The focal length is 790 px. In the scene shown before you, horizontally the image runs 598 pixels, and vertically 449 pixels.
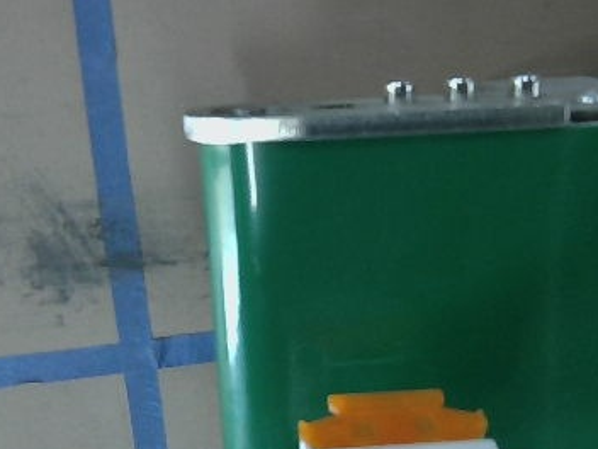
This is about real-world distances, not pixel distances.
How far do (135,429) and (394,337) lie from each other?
11.5 cm

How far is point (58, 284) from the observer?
24.2cm

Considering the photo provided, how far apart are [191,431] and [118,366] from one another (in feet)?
0.105

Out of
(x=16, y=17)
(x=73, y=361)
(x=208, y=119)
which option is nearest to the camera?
(x=208, y=119)

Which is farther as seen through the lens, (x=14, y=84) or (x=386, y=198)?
(x=14, y=84)

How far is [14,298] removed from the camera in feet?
0.796

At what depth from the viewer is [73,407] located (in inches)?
9.94

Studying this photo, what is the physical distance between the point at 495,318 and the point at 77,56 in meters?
0.137

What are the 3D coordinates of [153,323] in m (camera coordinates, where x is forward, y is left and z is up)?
(0.247, 0.045, -0.031)

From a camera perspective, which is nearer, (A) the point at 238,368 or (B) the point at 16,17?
(A) the point at 238,368

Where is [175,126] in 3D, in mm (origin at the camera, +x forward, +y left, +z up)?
(233, 36, 29)

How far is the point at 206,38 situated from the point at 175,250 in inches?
2.53

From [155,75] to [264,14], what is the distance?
0.036 meters

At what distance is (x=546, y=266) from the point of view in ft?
0.577

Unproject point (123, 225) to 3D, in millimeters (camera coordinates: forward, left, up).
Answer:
(239, 53, 0)

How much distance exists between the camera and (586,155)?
170 millimetres

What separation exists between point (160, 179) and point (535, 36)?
12.0cm

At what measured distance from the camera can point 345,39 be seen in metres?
0.229

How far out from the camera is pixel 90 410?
0.830 ft

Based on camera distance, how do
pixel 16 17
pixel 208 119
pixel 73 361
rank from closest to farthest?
pixel 208 119, pixel 16 17, pixel 73 361

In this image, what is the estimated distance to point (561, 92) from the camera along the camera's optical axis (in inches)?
8.78

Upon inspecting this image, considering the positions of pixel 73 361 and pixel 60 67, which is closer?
pixel 60 67

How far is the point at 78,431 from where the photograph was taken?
0.255 metres
